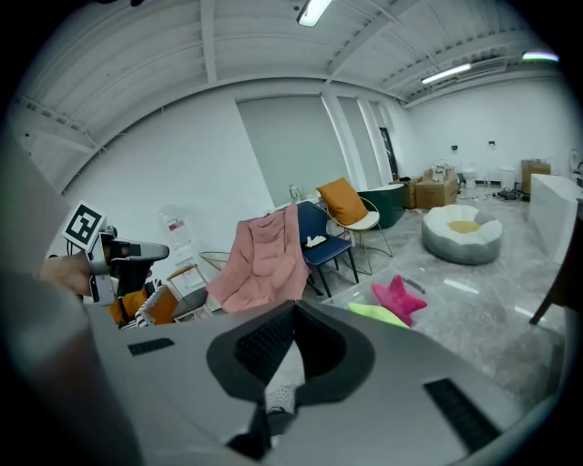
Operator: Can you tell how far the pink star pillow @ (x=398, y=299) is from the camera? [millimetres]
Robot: 623
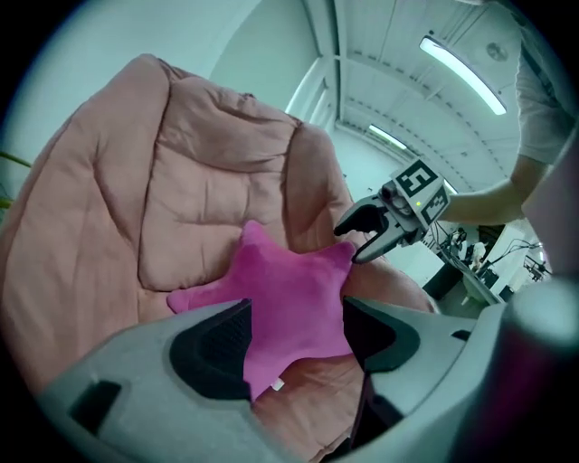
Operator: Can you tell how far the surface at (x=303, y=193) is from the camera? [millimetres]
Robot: 380
